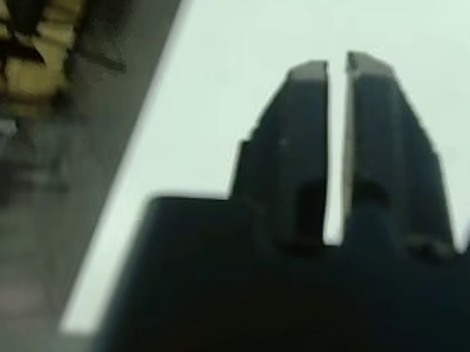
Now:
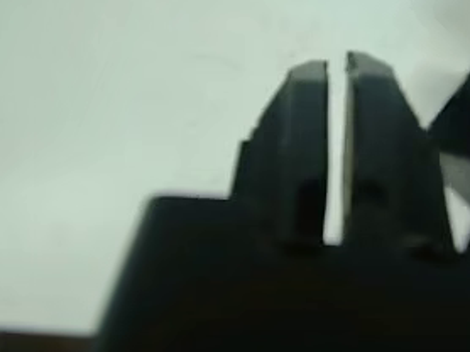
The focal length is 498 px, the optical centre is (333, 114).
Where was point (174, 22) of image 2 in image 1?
[468, 49]
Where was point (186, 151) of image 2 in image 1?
[439, 134]
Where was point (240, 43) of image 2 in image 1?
out of view
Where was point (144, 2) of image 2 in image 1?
[445, 33]
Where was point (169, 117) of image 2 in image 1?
[433, 109]
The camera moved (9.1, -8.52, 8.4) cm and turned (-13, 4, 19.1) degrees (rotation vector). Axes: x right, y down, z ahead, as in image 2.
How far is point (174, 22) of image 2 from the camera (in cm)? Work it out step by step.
In image 1: (468, 49)
Lens distortion: small
Without the rotation = (468, 49) rotated by (13, -4, -19.1) degrees = (390, -106)
Disparity in x = 390 - 174 = 216 px
Pixels from centre = 390 - 333 = 57 px
Depth = (focal length * move right - pixels from centre * move ahead) / disparity = (498 * 9.1 - 57 * 8.4) / 216 = (4531.8 - 478.8) / 216 = 4053 / 216 = 18.8 cm
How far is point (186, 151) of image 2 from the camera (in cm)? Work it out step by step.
In image 1: (439, 134)
Lens distortion: small
Without the rotation = (439, 134) rotated by (13, -4, -19.1) degrees = (388, -8)
Disparity in x = 388 - 186 = 202 px
Pixels from centre = 388 - 333 = 55 px
Depth = (focal length * move right - pixels from centre * move ahead) / disparity = (498 * 9.1 - 55 * 8.4) / 202 = (4531.8 - 462) / 202 = 4069.8 / 202 = 20.1 cm
